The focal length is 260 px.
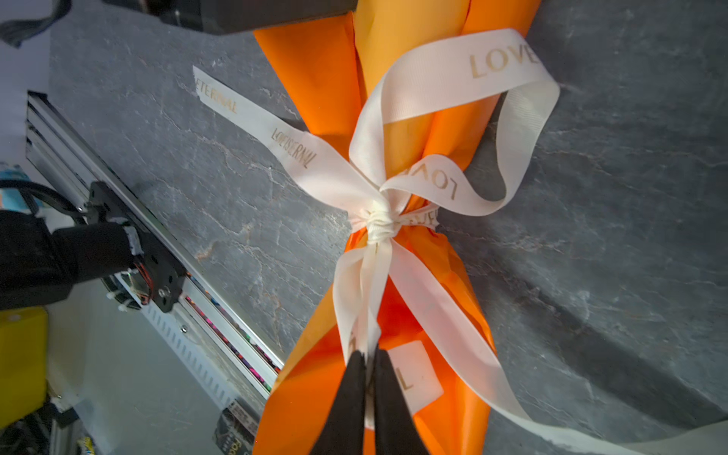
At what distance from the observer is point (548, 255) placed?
15.8 cm

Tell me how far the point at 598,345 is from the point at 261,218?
27.0 cm

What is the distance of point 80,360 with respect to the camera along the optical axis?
18.39 inches

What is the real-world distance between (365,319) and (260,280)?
20.2 cm

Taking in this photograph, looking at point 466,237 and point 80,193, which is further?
point 80,193

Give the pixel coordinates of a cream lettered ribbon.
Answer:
[433,71]

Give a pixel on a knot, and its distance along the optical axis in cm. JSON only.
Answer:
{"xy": [379, 226], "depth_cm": 12.6}

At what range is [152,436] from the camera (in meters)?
0.400

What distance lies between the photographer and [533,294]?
165 millimetres

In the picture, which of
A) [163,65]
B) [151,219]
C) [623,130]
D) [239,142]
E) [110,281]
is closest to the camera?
[623,130]

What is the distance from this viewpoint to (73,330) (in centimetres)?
46.3

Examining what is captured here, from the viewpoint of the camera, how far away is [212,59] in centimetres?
24.5

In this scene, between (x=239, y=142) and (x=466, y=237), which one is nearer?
(x=466, y=237)

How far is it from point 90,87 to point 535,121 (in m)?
0.513

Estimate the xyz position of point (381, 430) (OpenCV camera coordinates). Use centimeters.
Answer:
(0.3, 4.8, 6.1)

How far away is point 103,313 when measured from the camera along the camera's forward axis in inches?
16.10

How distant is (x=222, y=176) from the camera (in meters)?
0.262

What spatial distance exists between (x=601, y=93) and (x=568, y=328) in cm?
13.0

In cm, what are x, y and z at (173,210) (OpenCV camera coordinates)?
(-23.1, -0.9, 30.3)
